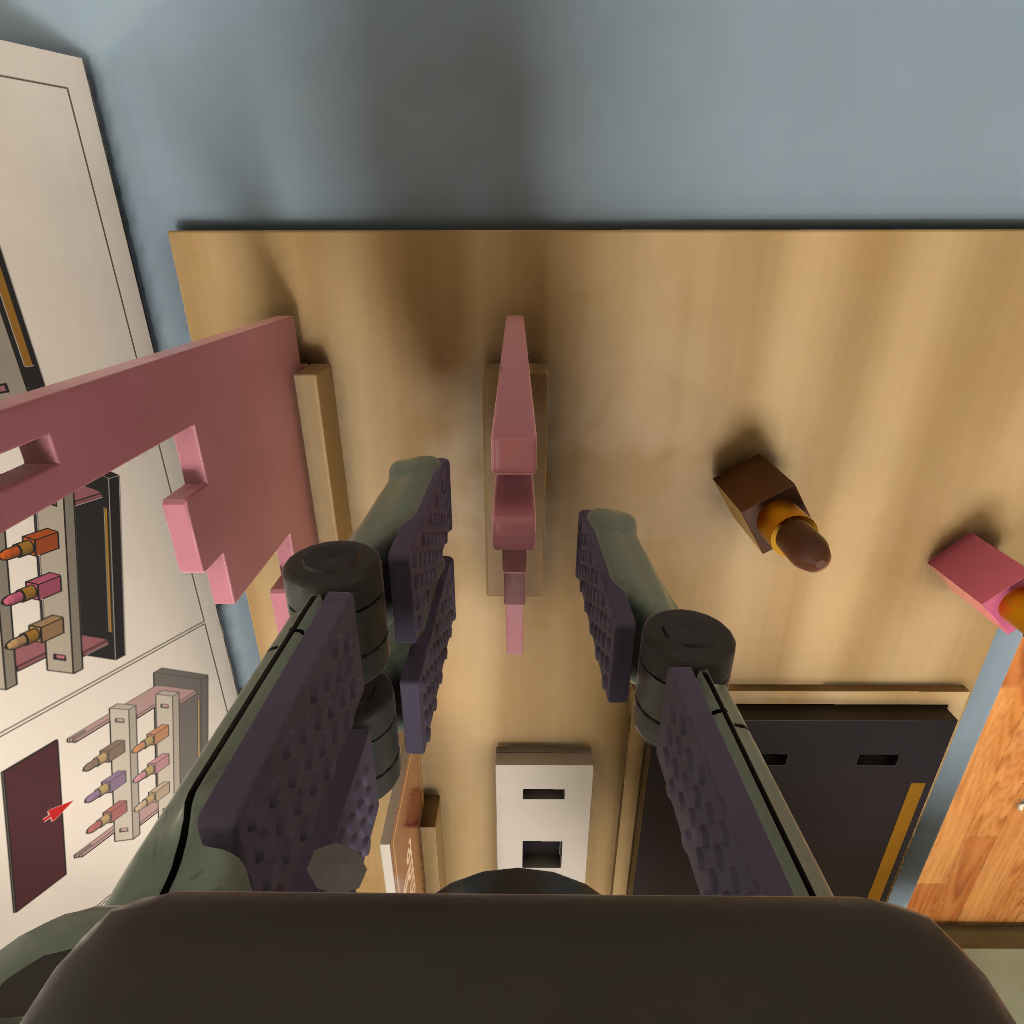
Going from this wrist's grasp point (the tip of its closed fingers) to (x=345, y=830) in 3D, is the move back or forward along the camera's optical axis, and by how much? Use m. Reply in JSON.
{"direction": "back", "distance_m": 0.050}

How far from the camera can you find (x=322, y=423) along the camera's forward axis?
0.212 metres

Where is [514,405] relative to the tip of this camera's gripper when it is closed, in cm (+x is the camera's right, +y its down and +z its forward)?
(0.0, -3.1, -4.0)

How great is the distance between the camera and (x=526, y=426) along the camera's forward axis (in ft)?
0.266

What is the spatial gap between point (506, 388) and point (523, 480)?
0.063ft

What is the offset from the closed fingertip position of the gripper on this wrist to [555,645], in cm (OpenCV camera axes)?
(2.0, 4.7, 14.3)

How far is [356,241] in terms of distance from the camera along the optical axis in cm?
20.5

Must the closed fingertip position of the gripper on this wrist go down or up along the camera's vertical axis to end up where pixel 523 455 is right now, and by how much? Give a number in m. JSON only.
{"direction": "up", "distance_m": 0.022}

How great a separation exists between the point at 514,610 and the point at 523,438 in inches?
5.24

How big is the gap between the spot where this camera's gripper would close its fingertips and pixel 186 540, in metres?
0.080

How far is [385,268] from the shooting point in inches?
8.22

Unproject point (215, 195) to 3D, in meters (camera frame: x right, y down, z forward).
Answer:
(-0.104, -0.111, 0.209)

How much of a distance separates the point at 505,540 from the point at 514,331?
4.00 inches

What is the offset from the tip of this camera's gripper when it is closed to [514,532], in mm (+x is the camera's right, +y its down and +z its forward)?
(0, -12, -49)

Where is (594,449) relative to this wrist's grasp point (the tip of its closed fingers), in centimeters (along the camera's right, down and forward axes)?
(3.2, -4.0, 10.4)

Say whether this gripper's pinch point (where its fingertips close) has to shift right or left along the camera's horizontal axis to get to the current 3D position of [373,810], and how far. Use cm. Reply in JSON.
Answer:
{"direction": "left", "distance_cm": 2.3}

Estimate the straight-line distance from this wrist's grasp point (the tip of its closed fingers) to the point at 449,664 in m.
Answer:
0.161

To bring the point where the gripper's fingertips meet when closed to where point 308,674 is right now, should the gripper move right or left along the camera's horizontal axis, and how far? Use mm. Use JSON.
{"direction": "left", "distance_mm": 24}

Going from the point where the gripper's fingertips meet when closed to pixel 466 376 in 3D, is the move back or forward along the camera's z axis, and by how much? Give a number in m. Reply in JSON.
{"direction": "forward", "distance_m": 0.092}

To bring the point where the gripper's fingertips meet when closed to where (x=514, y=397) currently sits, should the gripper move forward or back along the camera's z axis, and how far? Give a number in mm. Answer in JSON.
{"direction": "back", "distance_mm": 36}
